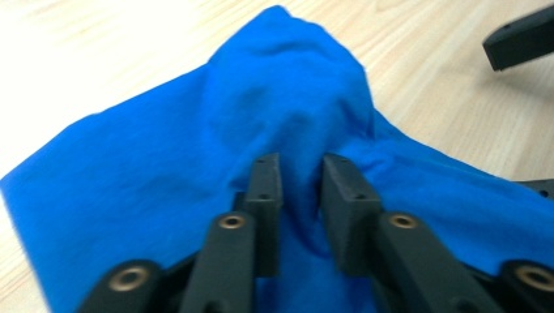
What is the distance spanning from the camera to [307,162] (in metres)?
0.106

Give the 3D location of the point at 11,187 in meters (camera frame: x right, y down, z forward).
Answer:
(-0.098, 0.011, 0.103)

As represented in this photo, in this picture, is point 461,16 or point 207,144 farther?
point 461,16

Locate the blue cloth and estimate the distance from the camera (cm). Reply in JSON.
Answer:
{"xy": [196, 163], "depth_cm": 11.7}

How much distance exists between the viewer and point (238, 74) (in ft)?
0.453

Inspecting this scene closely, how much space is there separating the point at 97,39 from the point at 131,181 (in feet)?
0.519

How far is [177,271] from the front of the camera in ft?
0.206

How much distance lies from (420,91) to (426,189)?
8.9cm

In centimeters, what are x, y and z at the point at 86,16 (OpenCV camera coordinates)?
(-15.3, -11.3, 22.6)

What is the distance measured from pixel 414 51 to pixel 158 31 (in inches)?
7.14

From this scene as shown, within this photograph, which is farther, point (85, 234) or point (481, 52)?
point (481, 52)

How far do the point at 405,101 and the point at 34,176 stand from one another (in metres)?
0.178

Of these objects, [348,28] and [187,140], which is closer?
[187,140]

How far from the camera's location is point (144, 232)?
0.097 metres

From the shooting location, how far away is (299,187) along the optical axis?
0.337 ft

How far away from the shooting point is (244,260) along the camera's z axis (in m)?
0.055

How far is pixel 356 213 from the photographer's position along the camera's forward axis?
7.2 centimetres

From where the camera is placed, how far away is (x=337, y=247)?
8.0 cm
